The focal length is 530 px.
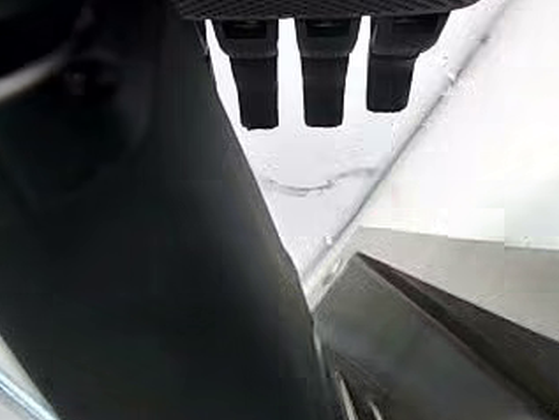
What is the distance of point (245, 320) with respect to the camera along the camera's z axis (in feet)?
0.220

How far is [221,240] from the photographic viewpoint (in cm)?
6.2

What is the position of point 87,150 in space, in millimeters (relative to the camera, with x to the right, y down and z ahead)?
(-18, -5, 49)

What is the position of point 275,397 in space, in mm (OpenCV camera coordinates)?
(-1, 25, 74)

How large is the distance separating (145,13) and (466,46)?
53.1 centimetres

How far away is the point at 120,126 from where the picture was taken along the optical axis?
50 millimetres

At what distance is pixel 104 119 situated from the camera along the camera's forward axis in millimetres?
49

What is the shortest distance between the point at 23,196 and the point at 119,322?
0.017 m

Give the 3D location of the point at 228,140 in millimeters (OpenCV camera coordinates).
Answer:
(-6, -8, 63)

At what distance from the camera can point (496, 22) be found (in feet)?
1.640

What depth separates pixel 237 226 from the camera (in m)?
0.065

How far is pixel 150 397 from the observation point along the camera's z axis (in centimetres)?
6.5

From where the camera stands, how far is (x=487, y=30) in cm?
50.9

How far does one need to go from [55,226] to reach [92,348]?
0.016 metres

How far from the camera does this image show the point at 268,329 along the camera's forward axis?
0.071 metres

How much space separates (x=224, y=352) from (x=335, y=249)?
483mm

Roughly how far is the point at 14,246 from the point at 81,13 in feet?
0.074
